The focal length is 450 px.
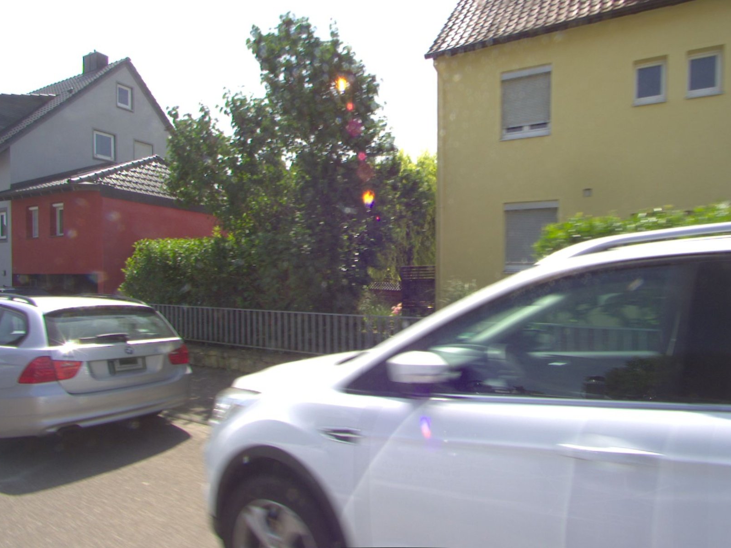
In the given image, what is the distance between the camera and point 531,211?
30.6 feet

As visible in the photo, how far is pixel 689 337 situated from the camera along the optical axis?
93.2 inches

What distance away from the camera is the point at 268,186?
836cm

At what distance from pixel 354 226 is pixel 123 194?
1124 centimetres

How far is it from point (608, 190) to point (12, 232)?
2162 cm

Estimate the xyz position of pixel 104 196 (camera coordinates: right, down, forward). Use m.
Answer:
(-8.74, -2.51, 15.66)

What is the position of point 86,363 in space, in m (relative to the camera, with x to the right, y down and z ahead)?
(-2.50, 0.78, 4.17)

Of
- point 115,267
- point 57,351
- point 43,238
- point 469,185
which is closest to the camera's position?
point 57,351

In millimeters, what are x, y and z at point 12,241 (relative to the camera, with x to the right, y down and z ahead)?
(-14004, -1219, 18701)

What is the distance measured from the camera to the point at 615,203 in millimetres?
8412

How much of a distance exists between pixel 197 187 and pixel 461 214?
543cm

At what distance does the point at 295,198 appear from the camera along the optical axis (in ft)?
30.1

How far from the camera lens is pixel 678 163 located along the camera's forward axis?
7.91m

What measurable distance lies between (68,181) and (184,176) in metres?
11.0

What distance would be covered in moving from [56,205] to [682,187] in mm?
19696

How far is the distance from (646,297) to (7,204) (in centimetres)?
2365

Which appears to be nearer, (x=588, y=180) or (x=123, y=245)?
(x=588, y=180)

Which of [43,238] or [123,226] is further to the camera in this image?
[43,238]

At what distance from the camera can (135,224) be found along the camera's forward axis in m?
16.6

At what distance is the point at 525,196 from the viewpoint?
9254mm

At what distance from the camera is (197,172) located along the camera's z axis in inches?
325

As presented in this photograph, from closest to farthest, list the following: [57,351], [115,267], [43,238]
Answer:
[57,351] < [115,267] < [43,238]

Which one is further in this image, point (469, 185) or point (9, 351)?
point (469, 185)
